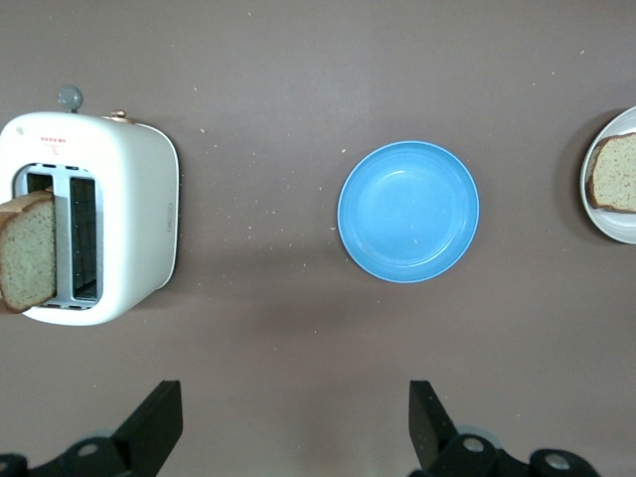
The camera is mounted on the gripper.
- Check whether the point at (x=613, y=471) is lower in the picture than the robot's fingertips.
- yes
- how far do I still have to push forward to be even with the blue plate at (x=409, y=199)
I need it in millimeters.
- 393 mm
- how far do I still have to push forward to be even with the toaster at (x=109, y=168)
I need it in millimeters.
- 226 mm
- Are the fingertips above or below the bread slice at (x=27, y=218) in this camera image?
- below
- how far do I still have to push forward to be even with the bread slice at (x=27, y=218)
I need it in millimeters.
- 194 mm
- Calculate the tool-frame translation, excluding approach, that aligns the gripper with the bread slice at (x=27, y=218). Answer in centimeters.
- left: 26.1 cm, up: 6.8 cm
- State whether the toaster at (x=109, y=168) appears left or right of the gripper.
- left
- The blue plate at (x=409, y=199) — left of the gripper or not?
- no
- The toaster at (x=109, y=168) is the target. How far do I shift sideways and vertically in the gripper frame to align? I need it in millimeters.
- left: 200 mm, up: 117 mm
